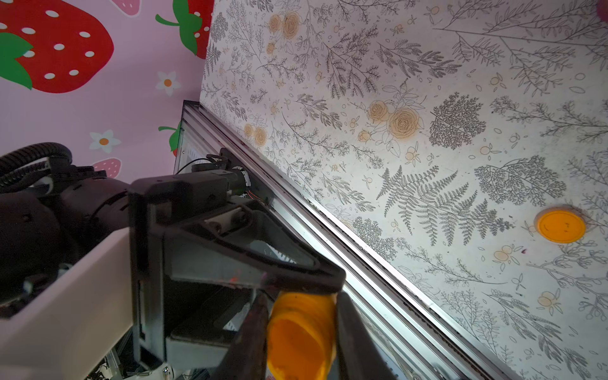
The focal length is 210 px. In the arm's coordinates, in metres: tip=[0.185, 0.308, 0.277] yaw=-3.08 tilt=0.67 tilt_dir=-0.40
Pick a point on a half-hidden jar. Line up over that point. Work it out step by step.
Half-hidden jar: pixel (300, 336)
Going straight down, the gripper lands at: (301, 307)
Gap right in the image ≈ 0.009 m
Gap up in the image ≈ 0.001 m
Image right, in the arm's axes = (cos(yaw), sin(yaw)) = (cos(-3.08), sin(-3.08)) = (-0.998, -0.062)
Image up, in the arm's axes = (-sin(yaw), cos(yaw)) = (0.062, -0.998)
Move = gap right × image right + gap up × image up = 0.009 × (-0.998, -0.062) + 0.001 × (0.062, -0.998) = (-0.009, -0.002) m
New position = tip + move = (0.185, 0.308) + (-0.009, -0.002) = (0.176, 0.306) m
Distance to move = √((-0.009)² + (-0.002)²) = 0.009 m
Lined up already (within 0.02 m)? 0.009 < 0.02, so yes
